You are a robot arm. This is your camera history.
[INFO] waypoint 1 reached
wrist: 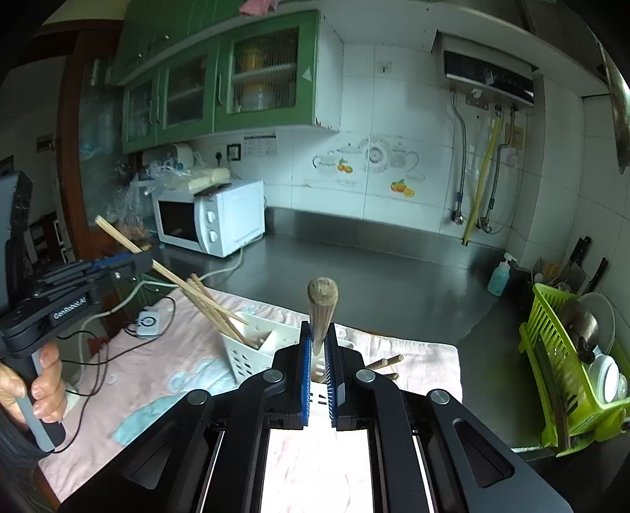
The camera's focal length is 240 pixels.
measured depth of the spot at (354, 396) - 2.7 inches.
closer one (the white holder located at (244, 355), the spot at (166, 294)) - The white holder located at (244, 355).
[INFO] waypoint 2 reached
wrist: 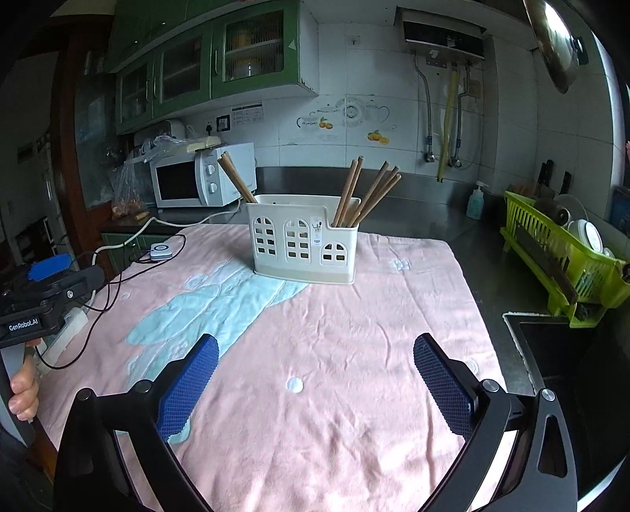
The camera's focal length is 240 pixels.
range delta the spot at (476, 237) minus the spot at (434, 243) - 4.4 inches.
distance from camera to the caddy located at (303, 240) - 15.9 inches.
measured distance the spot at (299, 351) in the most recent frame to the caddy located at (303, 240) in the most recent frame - 7.3 inches.
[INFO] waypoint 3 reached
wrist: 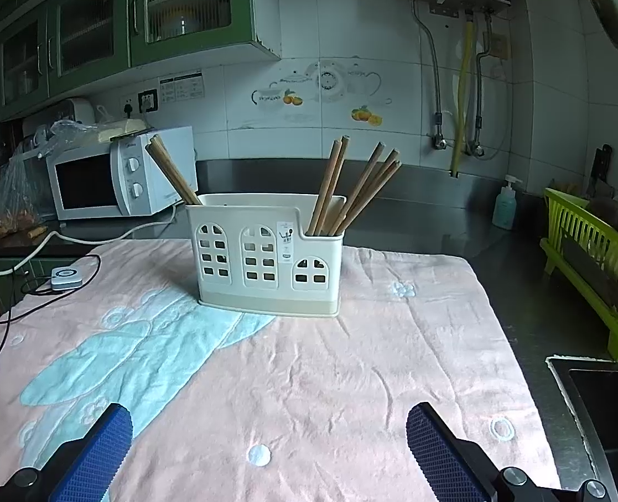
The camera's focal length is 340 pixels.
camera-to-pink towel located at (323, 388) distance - 12.3 inches.
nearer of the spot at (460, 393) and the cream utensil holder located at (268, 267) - The spot at (460, 393).
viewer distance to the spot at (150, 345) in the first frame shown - 17.8 inches.
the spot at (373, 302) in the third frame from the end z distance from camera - 26.8 inches.
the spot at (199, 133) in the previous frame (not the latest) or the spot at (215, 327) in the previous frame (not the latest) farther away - The spot at (199, 133) in the previous frame (not the latest).
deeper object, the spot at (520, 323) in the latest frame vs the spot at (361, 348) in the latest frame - The spot at (520, 323) in the latest frame.
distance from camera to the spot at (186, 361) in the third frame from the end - 17.1 inches.
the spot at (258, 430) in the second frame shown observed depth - 8.2 inches.
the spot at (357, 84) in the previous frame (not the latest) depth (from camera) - 33.6 inches.
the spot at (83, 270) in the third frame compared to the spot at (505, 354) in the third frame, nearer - The spot at (505, 354) in the third frame.
